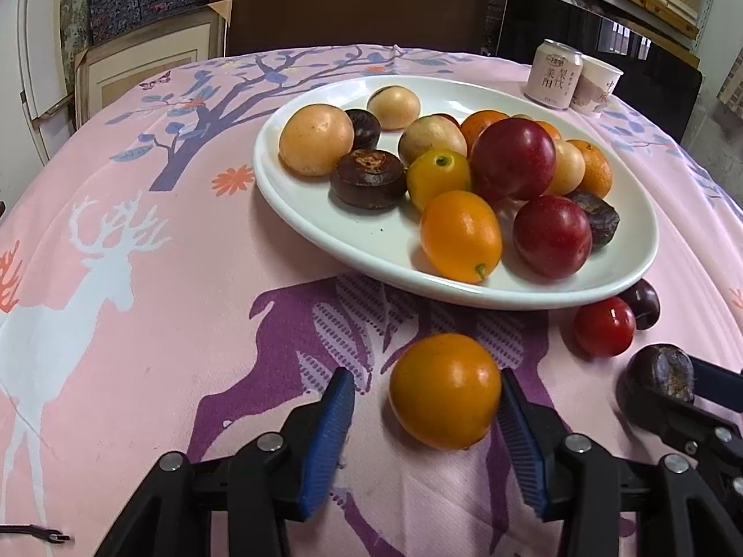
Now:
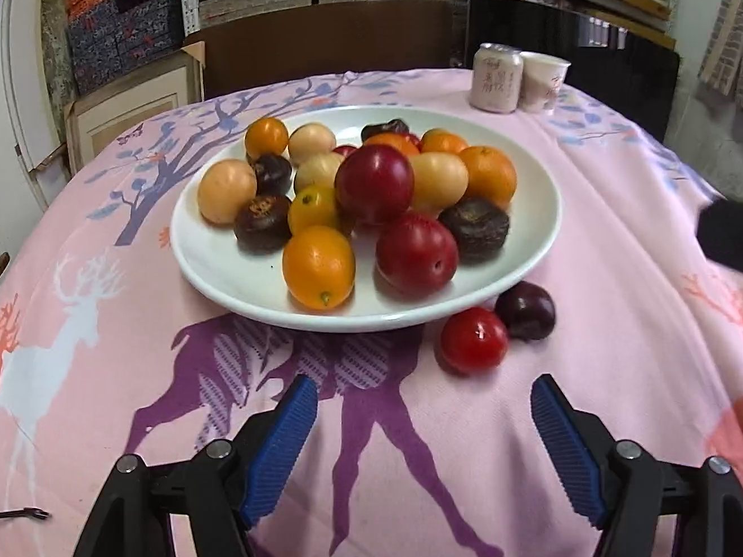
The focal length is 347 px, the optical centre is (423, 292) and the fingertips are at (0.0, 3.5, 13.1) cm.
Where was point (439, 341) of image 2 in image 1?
[572, 325]
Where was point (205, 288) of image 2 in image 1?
[328, 241]
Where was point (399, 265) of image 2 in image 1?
[546, 245]
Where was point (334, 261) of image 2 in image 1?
[487, 231]
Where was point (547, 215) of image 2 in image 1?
[642, 215]
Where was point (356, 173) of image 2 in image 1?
[508, 144]
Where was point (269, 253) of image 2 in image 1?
[376, 214]
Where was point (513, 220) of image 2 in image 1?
[619, 216]
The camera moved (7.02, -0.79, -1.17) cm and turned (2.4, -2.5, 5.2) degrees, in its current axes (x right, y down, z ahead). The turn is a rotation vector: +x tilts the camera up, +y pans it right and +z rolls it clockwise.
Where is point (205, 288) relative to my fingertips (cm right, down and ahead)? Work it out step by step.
Same point in image 1: (328, 241)
Lens distortion: too large to triangulate
Estimated depth: about 13.4 cm
Right of the camera: about -9.8 cm
Down from the camera: about -0.2 cm
From the fingertips = (right, down, depth) - fingertips = (-9.8, -0.2, 13.4) - (0.0, 3.5, 13.1) = (-9.8, -3.7, 0.3) cm
Between the fingers? no
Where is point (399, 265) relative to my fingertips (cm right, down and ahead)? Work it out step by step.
Same point in image 1: (546, 245)
Lens distortion: small
Without the rotation = (546, 245) rotated by (-2.4, 2.5, -5.2) degrees = (558, 247)
Parallax in x = 558 - 399 = 159 px
Pixels from centre = 558 - 423 = 135 px
Depth = (focal length * move right - pixels from centre * move ahead) / parallax = (347 * 7.02 - 135 * (-1.17)) / 159 = (2435.94 - (-157.95)) / 159 = 2593.89 / 159 = 16.3 cm
Right of the camera = (x - centre x) * depth / focal length = (399 - 423) * 16.3 / 347 = -1.1 cm
Down from the camera = (y - centre y) * depth / focal length = (265 - 292) * 16.3 / 347 = -1.3 cm
From the fingertips = (right, down, depth) - fingertips = (-1.1, -1.3, 16.3) - (0.0, 3.5, 13.1) = (-1.1, -4.8, 3.2) cm
Between the fingers? no
